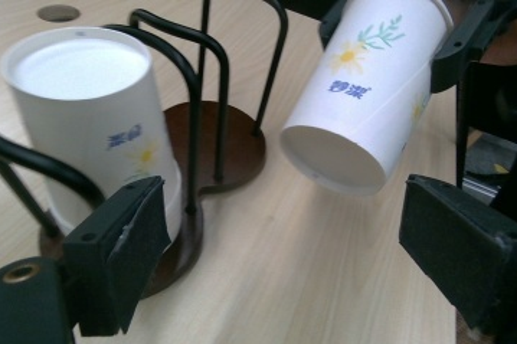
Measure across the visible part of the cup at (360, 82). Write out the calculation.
Actual size ≈ 5.1 cm
Endpoints: (320, 62), (421, 113)
Apparent size = sqrt((421 - 320)^2 + (113 - 62)^2) = 113 px
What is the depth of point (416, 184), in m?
0.088
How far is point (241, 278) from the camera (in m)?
0.216
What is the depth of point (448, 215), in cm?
7.6
